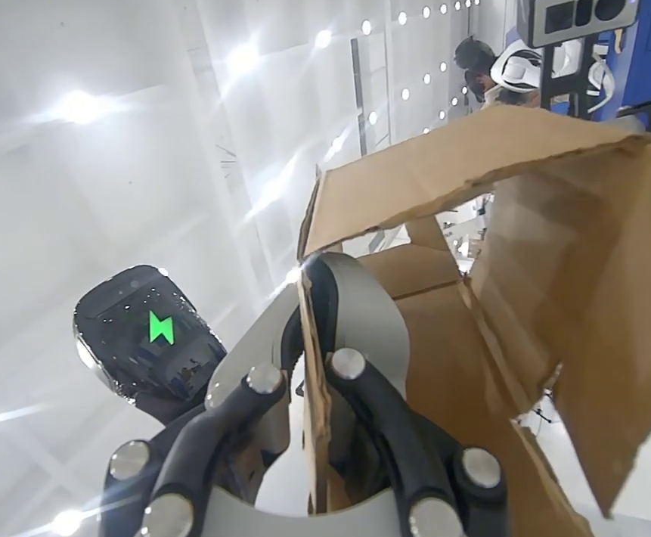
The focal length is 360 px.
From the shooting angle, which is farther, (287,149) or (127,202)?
(287,149)

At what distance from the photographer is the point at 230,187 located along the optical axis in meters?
4.468

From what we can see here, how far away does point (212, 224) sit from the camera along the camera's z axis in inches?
171.11

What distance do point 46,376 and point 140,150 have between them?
8.068ft

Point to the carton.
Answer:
[596, 250]

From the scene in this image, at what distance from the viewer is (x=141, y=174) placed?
3721 millimetres

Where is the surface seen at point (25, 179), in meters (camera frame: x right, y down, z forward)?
(-2.692, -0.812, 3.031)

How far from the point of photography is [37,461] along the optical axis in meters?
3.073

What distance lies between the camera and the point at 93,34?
3.237 meters

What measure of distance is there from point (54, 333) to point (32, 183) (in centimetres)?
143.5

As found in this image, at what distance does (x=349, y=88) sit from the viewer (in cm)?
594.8

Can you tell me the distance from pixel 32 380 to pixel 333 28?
599.6 centimetres

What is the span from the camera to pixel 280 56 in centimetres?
482.9

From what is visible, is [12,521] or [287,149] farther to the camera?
[287,149]

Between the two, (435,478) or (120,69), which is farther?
(120,69)

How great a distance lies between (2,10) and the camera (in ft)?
8.884

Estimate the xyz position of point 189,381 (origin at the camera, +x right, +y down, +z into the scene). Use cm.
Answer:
(-17.7, 15.4, 47.3)

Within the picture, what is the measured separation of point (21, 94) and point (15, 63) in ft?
0.854
